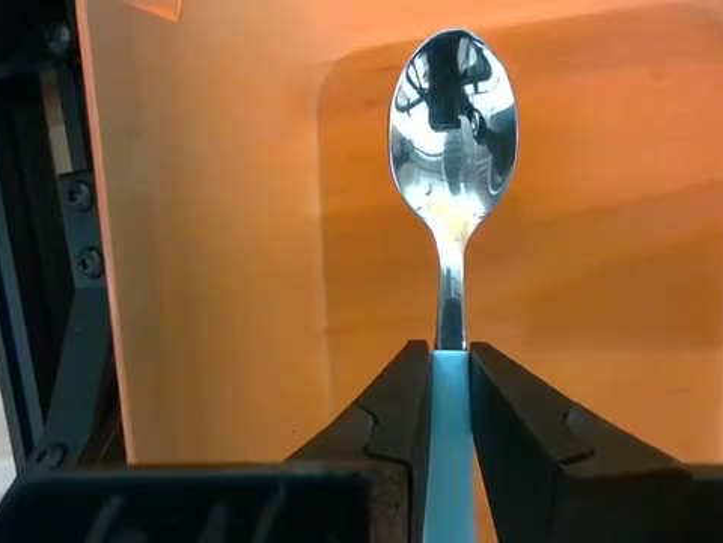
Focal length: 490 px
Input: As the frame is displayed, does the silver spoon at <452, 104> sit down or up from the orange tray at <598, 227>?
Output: up
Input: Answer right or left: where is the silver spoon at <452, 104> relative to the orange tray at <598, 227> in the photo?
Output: left
